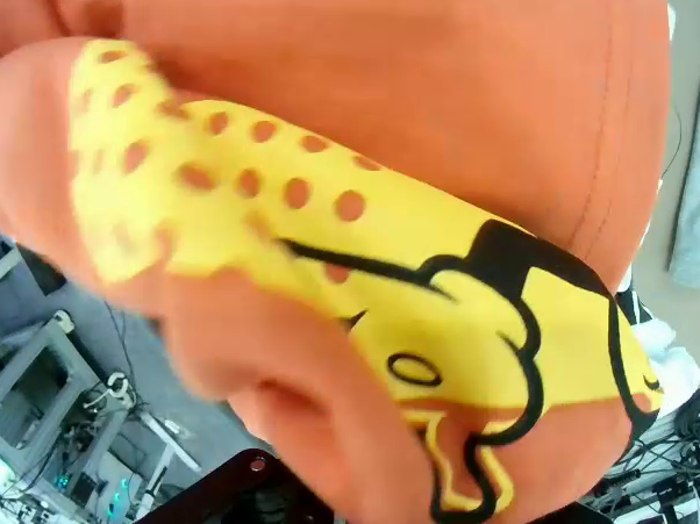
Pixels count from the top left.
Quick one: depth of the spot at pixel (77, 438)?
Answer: 1.62 meters.
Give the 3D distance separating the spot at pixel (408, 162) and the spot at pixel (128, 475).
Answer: Roughly 2.95 meters.
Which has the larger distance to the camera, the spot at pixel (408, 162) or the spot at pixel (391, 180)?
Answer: The spot at pixel (408, 162), by depth.
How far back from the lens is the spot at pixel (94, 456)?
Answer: 1.50 meters from the camera.
